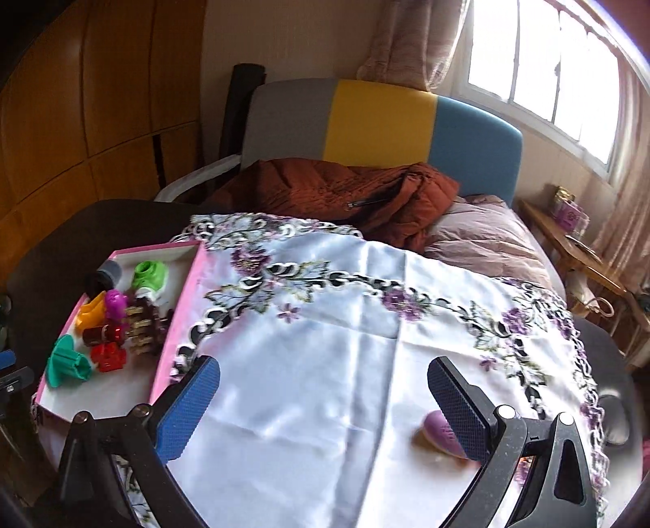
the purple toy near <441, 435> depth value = 177 millimeters
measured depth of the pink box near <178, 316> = 244 millimeters
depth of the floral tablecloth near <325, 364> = 251 millimeters
